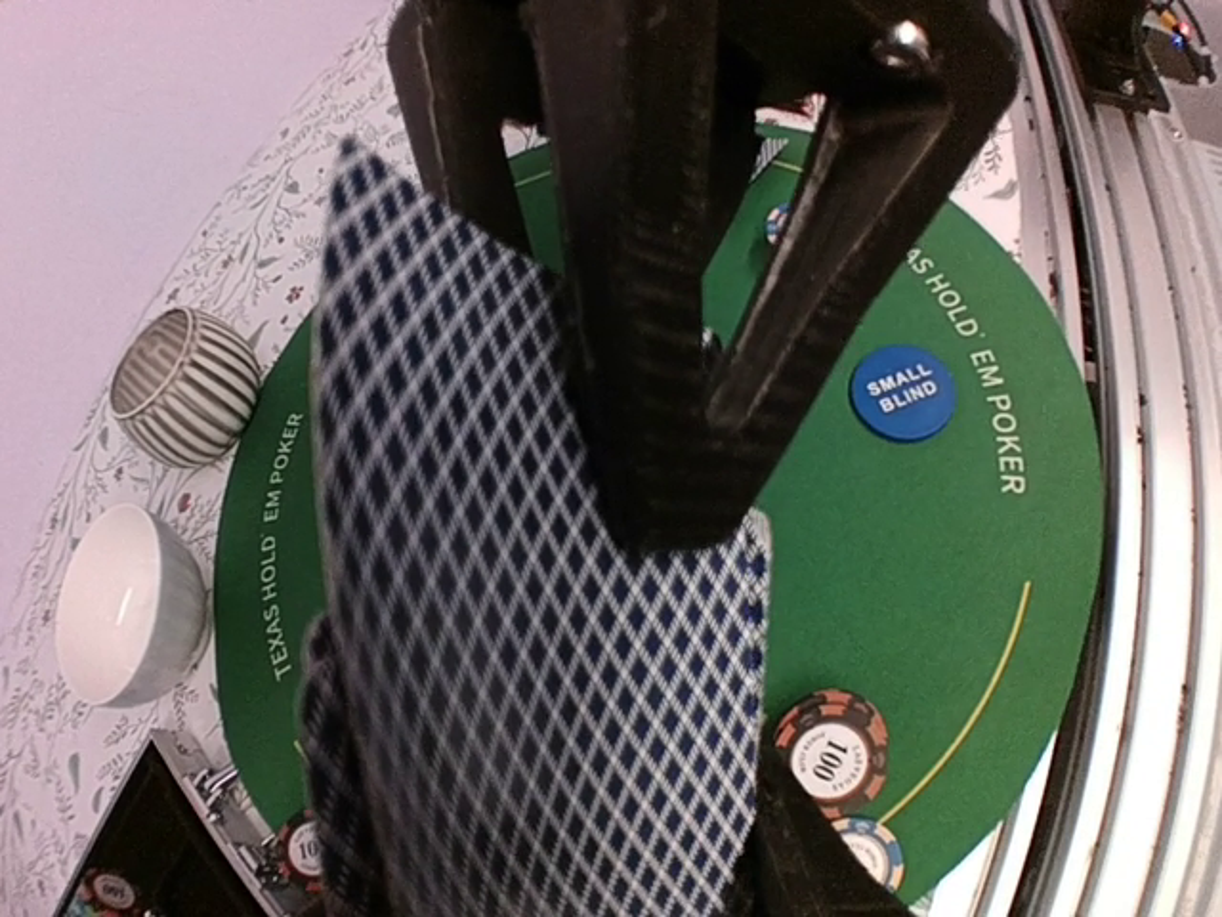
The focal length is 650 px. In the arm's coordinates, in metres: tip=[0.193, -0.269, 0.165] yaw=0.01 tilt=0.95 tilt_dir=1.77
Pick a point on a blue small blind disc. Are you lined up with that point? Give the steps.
Blue small blind disc: pixel (902, 390)
Spot straight below the gripper: (715, 764)
Gap right in the image ≈ 0.095 m
Gap up in the image ≈ 0.147 m
Image right, in the arm's axes = (cos(yaw), sin(yaw)) = (cos(0.01), sin(0.01)) = (1.000, 0.010)
Image up, in the arm's axes = (-sin(yaw), cos(yaw)) = (-0.010, 1.000)
Move = gap right * image right + gap up * image up = 0.095 * (1.000, 0.010) + 0.147 * (-0.010, 1.000) = (0.094, 0.148) m
New position = tip + move = (0.193, -0.269) + (0.094, 0.148) = (0.287, -0.121) m
Length of the move = sqrt(0.094^2 + 0.148^2) = 0.175 m
Lined up (within 0.02 m)? 0.175 >= 0.02, so no
